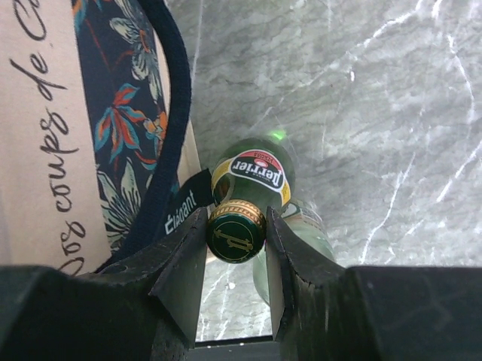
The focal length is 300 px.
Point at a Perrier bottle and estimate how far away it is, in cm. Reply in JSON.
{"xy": [253, 174], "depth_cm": 20.1}
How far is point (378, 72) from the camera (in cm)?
28.3
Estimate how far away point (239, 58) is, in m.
0.294
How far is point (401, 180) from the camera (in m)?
0.304
